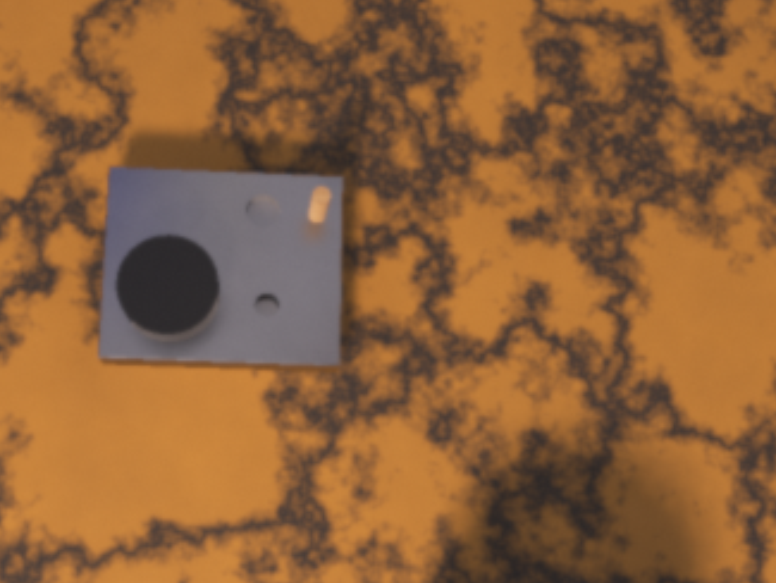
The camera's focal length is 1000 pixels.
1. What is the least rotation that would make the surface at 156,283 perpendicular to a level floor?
about 90°
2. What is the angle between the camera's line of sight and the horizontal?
about 74°
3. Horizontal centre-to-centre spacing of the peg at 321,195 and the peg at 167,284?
about 5 cm
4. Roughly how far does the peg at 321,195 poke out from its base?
about 2 cm
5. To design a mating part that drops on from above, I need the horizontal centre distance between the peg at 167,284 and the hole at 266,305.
about 3 cm
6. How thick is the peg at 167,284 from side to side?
about 3 cm
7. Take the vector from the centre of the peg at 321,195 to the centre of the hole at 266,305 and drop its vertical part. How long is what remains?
about 3 cm
